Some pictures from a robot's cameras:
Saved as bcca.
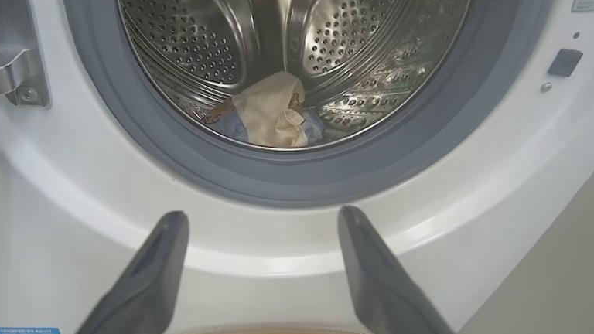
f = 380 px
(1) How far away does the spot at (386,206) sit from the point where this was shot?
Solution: ~37.7 cm
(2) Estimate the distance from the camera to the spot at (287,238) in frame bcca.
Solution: ~37.5 cm
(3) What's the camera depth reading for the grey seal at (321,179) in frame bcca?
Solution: ~34.1 cm
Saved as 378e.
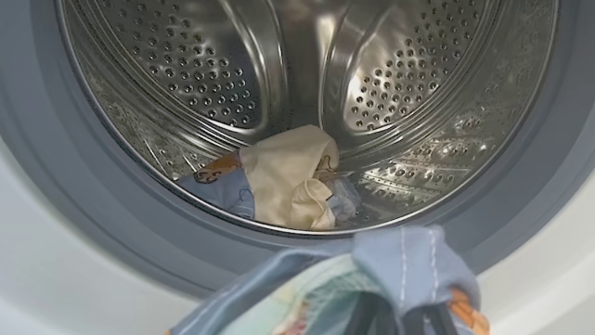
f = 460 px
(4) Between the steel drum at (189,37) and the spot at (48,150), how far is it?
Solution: ~39.0 cm
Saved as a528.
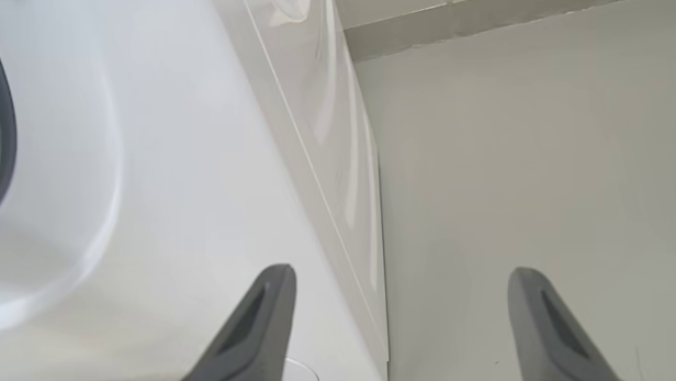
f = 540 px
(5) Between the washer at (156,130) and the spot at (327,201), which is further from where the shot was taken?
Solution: the spot at (327,201)
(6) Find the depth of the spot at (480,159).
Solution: ~69.9 cm
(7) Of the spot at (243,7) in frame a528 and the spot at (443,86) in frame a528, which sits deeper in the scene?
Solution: the spot at (443,86) in frame a528
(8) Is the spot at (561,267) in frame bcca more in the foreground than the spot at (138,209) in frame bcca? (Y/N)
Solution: N
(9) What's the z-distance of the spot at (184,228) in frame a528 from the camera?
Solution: ~34.5 cm
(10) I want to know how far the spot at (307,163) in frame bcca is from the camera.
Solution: ~36.4 cm
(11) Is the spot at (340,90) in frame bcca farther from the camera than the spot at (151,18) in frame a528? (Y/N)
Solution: Y
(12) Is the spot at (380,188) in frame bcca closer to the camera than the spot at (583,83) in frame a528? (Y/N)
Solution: Y
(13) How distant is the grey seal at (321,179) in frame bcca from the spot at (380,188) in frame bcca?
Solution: ~5.9 cm
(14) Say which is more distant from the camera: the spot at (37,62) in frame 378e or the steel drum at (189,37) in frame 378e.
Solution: the steel drum at (189,37) in frame 378e
